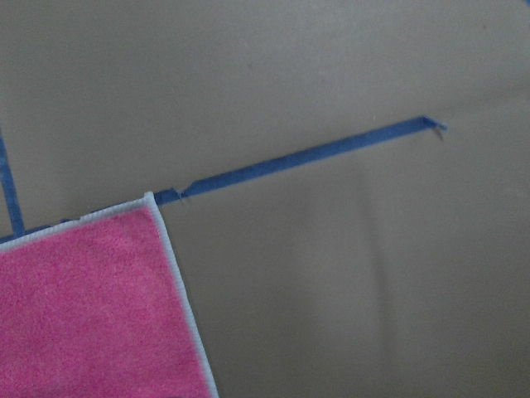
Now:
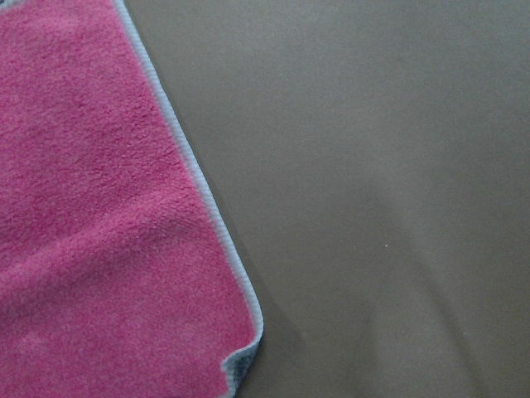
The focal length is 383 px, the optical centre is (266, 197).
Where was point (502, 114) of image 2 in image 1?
[433, 363]
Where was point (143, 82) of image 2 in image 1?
[175, 296]
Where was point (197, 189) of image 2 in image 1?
[205, 382]
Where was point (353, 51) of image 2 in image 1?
[330, 296]
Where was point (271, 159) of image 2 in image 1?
[261, 367]
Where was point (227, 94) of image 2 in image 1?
[235, 313]
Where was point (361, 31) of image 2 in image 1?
[338, 282]
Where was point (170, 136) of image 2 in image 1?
[190, 339]
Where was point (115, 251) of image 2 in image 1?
out of view
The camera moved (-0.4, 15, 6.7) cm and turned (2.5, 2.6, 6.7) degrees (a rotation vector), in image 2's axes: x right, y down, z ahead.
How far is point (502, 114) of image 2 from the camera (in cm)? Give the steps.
Same point in image 1: (433, 363)
Lens distortion: small
Corrected for the turn = (433, 363) rotated by (-2.5, -2.6, -6.7) degrees = (435, 360)
Parallax in y = 360 - 114 = 246 px
Pixels from centre = 360 - 197 = 163 px
Depth = (focal length × move down - pixels from centre × move ahead) / parallax = (383 × 15 - 163 × 6.7) / 246 = (5745 - 1092.1) / 246 = 4652.9 / 246 = 18.9 cm
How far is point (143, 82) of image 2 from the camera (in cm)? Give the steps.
Same point in image 1: (175, 296)
Lens distortion: small
Corrected for the turn = (175, 296) rotated by (-2.5, -2.6, -6.7) degrees = (169, 327)
Parallax in y = 327 - 82 = 245 px
Pixels from centre = 327 - 197 = 130 px
Depth = (focal length × move down - pixels from centre × move ahead) / parallax = (383 × 15 - 130 × 6.7) / 245 = (5745 - 871) / 245 = 4874 / 245 = 19.9 cm
